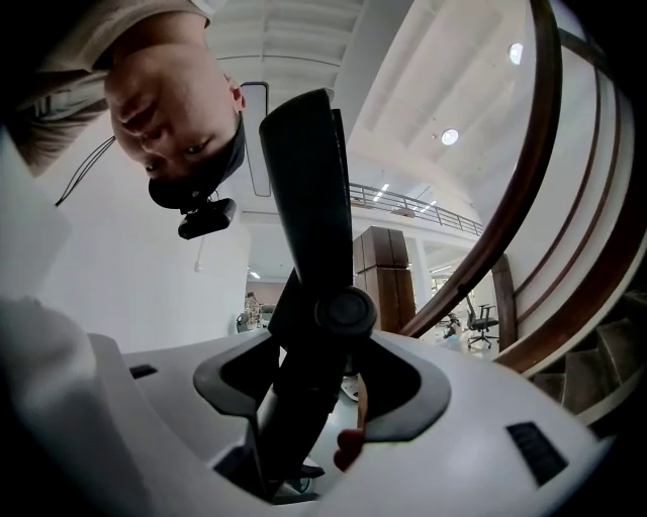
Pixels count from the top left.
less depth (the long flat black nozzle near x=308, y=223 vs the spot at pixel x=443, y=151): the long flat black nozzle near x=308, y=223
